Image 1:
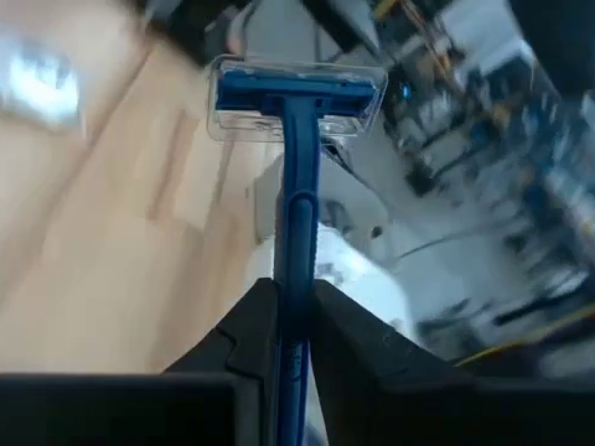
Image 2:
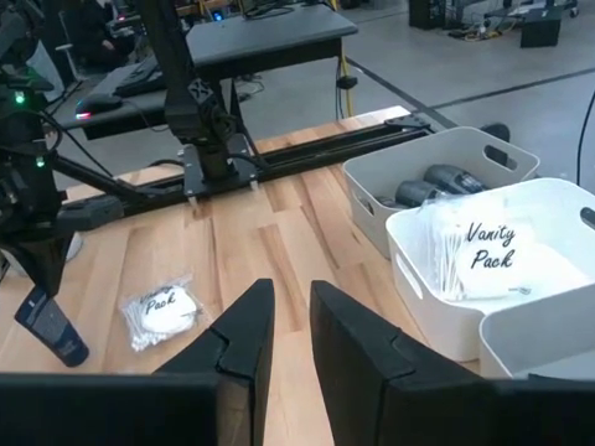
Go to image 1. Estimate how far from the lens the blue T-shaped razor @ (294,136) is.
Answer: I'd say 0.3 ft.
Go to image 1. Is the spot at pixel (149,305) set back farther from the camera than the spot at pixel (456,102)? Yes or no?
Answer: No
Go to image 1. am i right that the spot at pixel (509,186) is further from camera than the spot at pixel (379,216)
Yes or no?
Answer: Yes
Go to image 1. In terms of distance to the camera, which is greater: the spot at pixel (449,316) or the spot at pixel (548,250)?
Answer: The spot at pixel (548,250).
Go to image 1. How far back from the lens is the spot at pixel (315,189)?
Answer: Looks like 0.3 ft.
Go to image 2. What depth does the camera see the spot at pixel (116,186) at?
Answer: I'd say 2.1 ft.
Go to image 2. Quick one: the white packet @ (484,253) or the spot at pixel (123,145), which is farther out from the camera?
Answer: The spot at pixel (123,145) is further away.
